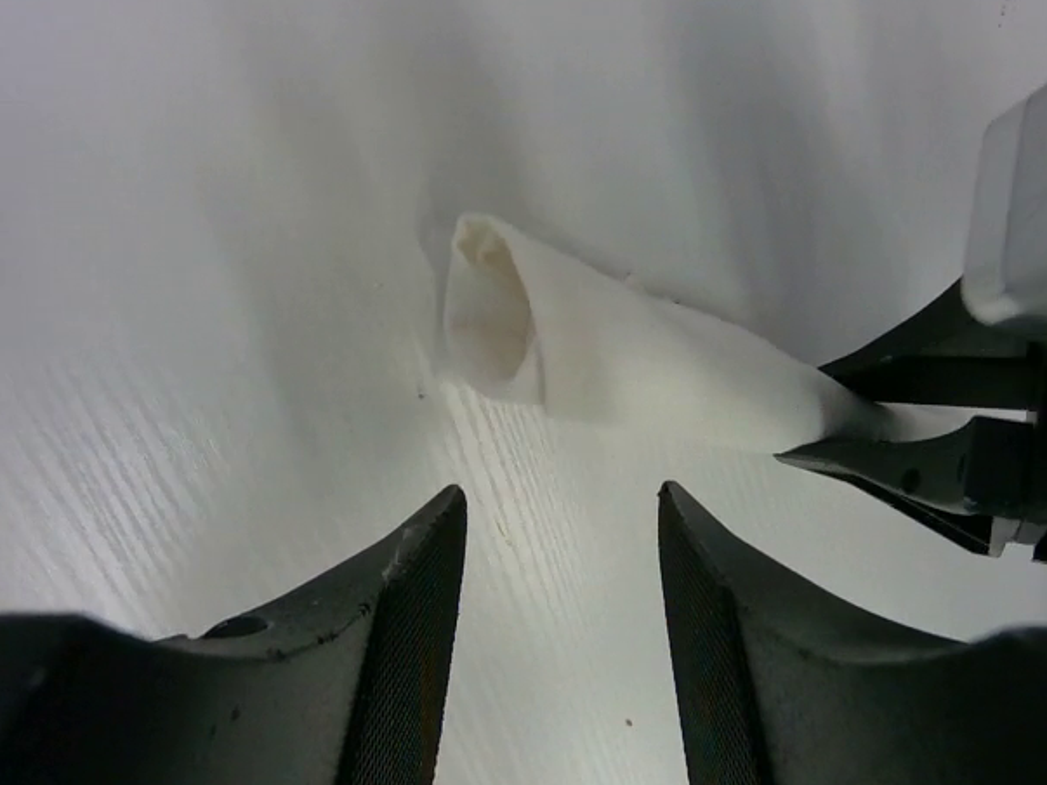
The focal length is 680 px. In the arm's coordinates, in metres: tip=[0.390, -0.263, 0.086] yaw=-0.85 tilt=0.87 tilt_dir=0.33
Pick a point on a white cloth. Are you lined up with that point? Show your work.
White cloth: at (547, 334)
Where the gripper would land, going straight down: (462, 447)
Offset right in the picture ≈ 0.025 m
Offset up in the picture ≈ 0.036 m
Picture right, in the arm's axes = (cos(yaw), sin(yaw)) = (cos(-0.85), sin(-0.85)) = (0.660, -0.751)
Picture up, in the arm's axes = (-sin(yaw), cos(yaw)) = (0.751, 0.660)
Move = offset right × picture right + offset up × picture up = 0.025 × (0.660, -0.751) + 0.036 × (0.751, 0.660) = (0.044, 0.005) m
Goal = tip + move = (0.390, -0.263) + (0.044, 0.005) = (0.434, -0.258) m
Distance to move = √(0.044² + 0.005²) = 0.044 m
Lined up (within 0.02 m)? 0.044 ≥ 0.02, so no
